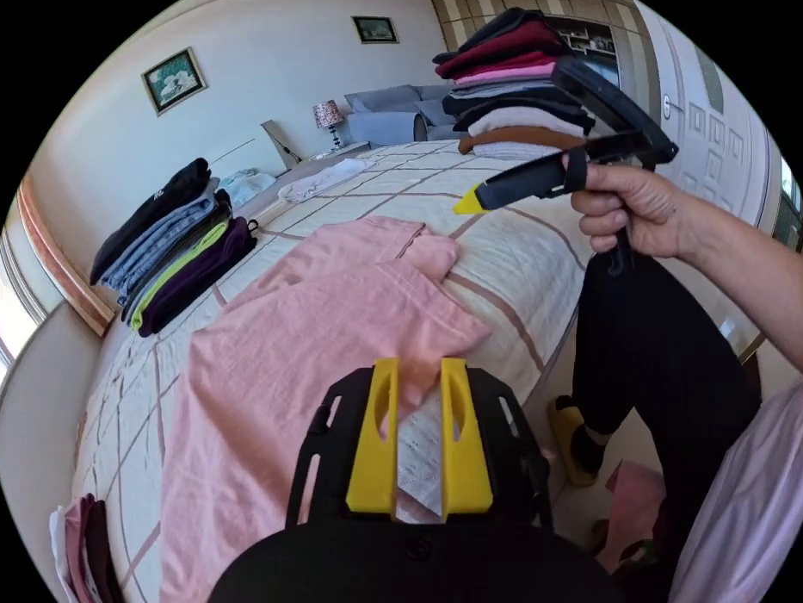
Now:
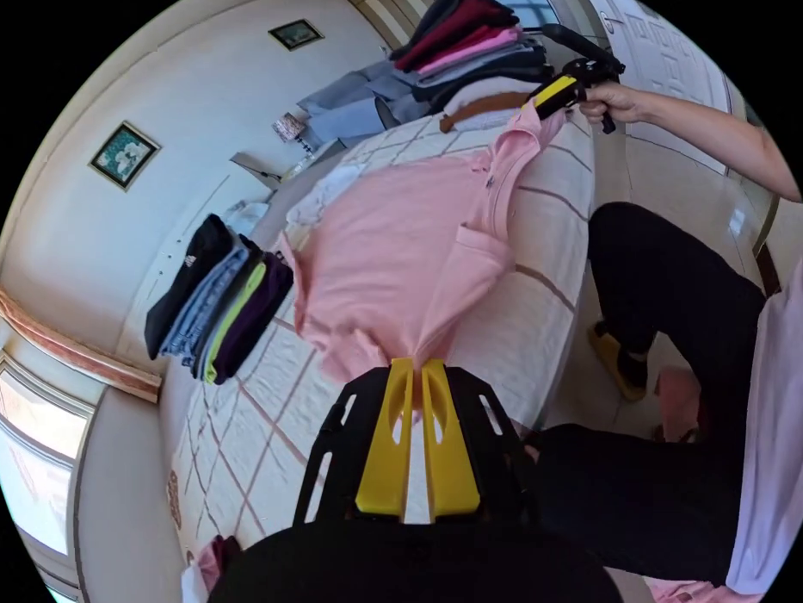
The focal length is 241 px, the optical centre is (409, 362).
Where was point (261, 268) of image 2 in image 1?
[221, 227]
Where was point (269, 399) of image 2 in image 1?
[168, 368]
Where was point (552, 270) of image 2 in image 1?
[528, 311]
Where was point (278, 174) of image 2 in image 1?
[300, 156]
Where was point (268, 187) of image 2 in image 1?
[284, 164]
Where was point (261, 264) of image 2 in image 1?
[223, 223]
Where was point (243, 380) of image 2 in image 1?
[160, 340]
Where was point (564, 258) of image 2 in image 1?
[546, 302]
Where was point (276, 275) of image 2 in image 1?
[234, 240]
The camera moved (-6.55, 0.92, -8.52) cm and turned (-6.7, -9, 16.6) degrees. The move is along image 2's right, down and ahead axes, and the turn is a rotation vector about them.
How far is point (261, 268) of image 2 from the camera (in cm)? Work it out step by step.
Match in image 1: (221, 227)
Lens distortion: too large to triangulate
Estimated depth ~ 53.3 cm
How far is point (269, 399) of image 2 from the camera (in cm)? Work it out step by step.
Match in image 1: (168, 368)
Lens distortion: too large to triangulate
Estimated depth ~ 43.9 cm
